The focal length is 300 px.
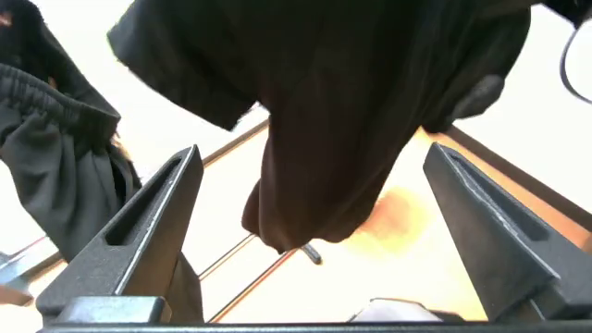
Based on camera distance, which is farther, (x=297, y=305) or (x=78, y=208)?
(x=297, y=305)

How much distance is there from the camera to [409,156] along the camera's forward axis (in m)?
1.601

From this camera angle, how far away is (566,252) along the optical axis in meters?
0.098

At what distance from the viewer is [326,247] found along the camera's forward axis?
4.274ft

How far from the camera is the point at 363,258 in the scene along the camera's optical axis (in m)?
1.286

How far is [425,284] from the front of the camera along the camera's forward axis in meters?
1.231

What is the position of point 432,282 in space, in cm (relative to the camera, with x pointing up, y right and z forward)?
(-48.3, 57.3, 123.6)

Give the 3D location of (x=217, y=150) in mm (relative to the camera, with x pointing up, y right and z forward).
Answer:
(80, -389, 1547)

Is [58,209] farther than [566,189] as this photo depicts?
No

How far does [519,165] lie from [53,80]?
178.4cm

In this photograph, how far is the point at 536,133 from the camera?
1.335m

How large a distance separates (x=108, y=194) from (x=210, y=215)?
1146 millimetres

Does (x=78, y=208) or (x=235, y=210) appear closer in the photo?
(x=78, y=208)

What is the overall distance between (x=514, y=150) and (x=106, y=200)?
67.65 inches

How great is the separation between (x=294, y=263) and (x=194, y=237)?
448mm

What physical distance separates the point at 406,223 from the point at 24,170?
1.396 meters

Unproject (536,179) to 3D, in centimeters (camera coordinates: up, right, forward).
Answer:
(-6.8, 115.6, 142.0)

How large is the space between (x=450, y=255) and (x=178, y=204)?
56.32 inches

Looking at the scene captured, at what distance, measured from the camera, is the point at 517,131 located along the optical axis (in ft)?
4.586

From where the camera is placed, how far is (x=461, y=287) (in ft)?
4.025

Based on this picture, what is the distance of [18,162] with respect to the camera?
21.6 cm
